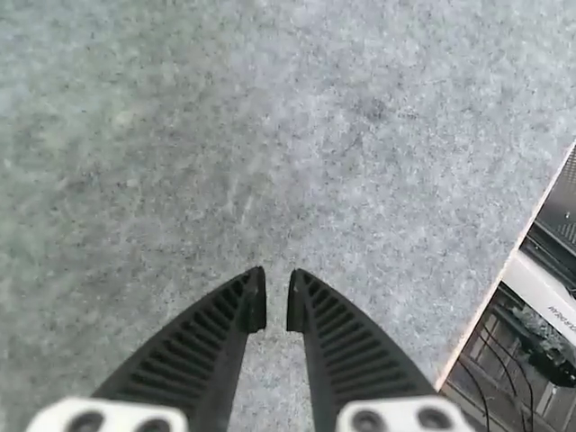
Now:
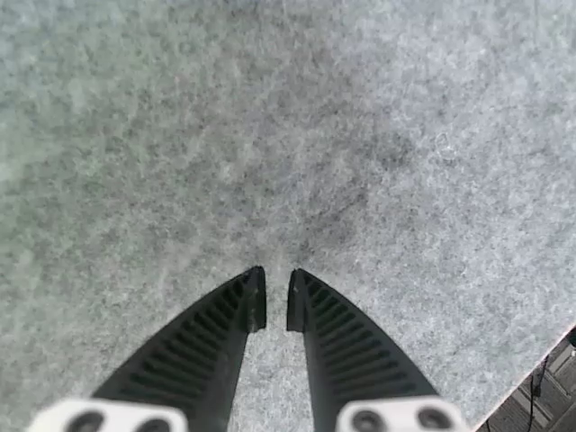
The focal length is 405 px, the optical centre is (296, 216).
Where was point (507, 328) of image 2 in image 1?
[476, 232]
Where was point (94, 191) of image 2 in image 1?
[177, 137]
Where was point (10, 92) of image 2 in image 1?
[118, 72]
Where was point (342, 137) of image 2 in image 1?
[339, 100]
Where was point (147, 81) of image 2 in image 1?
[209, 66]
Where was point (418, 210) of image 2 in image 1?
[397, 148]
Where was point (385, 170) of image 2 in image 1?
[370, 122]
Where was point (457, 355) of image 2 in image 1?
[446, 254]
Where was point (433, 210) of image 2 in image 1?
[407, 148]
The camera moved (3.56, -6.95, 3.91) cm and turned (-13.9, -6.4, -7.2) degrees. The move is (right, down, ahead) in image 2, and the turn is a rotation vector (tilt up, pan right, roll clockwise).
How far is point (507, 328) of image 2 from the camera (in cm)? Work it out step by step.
Match in image 1: (476, 232)
Lens distortion: small
Without the rotation = (476, 232) rotated by (13.9, 6.4, 7.2) degrees = (539, 158)
Disparity in y = 158 - 328 = -170 px
Pixels from centre = 158 - 216 = -58 px
Depth = (focal length × move down - pixels from centre × move ahead) / disparity = (405 × (-6.95) - (-58) × 3.91) / (-170) = (-2814.75 - (-226.78)) / (-170) = -2587.97 / (-170) = 15.2 cm
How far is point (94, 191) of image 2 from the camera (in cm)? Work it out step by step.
Match in image 1: (177, 137)
Lens distortion: small
Without the rotation = (177, 137) rotated by (13.9, 6.4, 7.2) degrees = (235, 19)
Disparity in y = 19 - 191 = -172 px
Pixels from centre = 19 - 216 = -197 px
Depth = (focal length × move down - pixels from centre × move ahead) / disparity = (405 × (-6.95) - (-197) × 3.91) / (-172) = (-2814.75 - (-770.27)) / (-172) = -2044.48 / (-172) = 11.9 cm
